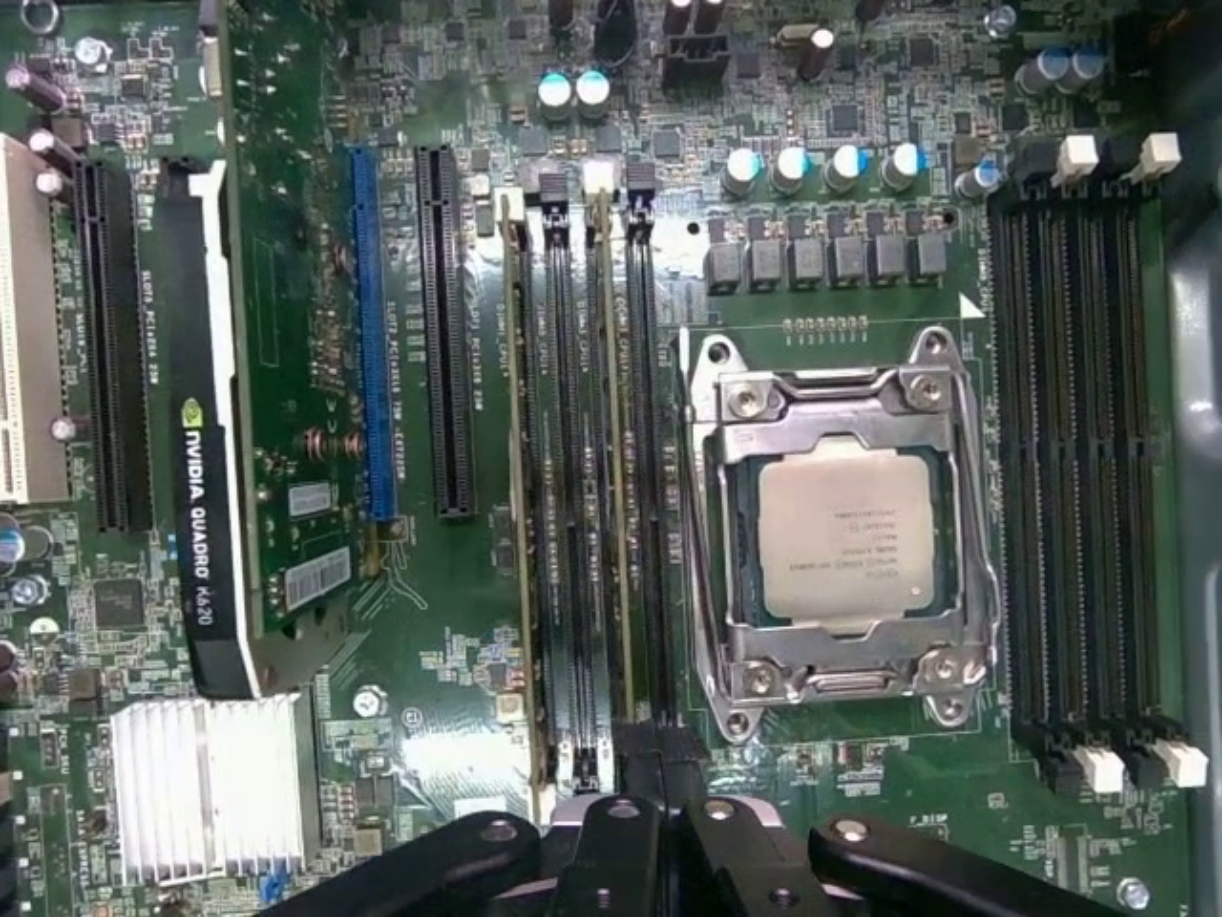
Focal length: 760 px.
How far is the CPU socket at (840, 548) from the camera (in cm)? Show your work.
Physical size ≈ 8.2 cm
Opposite edges: (830, 372), (850, 698)
Apparent size = √((850 - 830)² + (698 - 372)²) = 327 px
Distance from the camera = focal length × physical size / apparent size = 760 × 8.2 / 327 = 19.1 cm
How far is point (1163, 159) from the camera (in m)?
0.176
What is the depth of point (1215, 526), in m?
0.187
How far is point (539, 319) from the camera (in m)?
0.189
